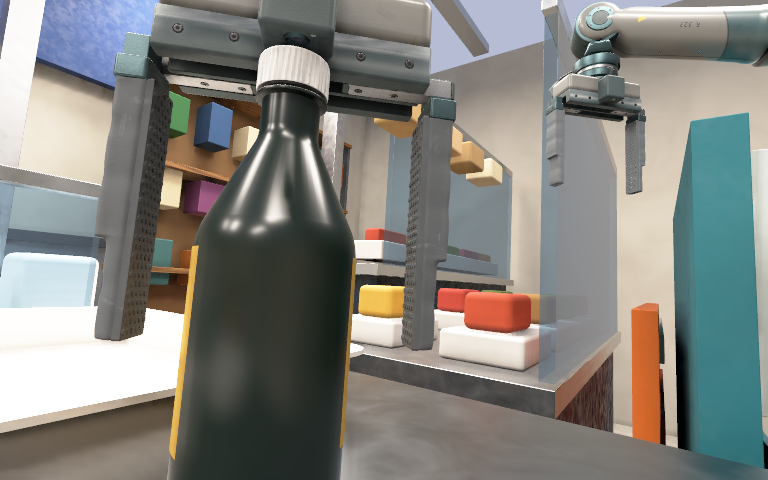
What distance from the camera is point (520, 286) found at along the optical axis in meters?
3.490

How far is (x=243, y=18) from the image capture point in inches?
7.07

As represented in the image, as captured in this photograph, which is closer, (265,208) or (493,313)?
(265,208)

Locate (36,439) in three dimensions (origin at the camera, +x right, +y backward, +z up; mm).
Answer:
(-150, -168, -86)

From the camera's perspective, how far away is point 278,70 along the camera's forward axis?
163 mm

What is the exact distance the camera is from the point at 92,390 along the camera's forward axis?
1.196 ft

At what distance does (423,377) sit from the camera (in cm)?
82.5

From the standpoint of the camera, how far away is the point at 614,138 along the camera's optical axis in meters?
3.200

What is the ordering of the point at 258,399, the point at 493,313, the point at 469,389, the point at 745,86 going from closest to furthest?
the point at 258,399 < the point at 469,389 < the point at 493,313 < the point at 745,86

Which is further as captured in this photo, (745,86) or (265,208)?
(745,86)

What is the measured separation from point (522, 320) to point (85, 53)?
9.453 ft

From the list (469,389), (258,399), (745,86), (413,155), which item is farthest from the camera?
(745,86)

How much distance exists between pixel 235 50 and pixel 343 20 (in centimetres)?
5.3

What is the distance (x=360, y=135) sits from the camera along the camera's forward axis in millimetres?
4709

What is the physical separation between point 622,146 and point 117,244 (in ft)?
12.169

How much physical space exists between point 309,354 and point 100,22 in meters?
3.178

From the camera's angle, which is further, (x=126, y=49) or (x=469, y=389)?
(x=469, y=389)

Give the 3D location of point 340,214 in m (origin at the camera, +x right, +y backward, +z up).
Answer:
(-0.018, -0.164, 0.011)

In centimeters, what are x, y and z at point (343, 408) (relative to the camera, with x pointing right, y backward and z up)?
(-1.7, -15.9, -6.9)

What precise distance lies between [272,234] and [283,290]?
0.020 metres

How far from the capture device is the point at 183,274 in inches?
94.64

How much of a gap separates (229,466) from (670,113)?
380.4cm

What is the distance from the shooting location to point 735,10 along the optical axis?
56.4 centimetres
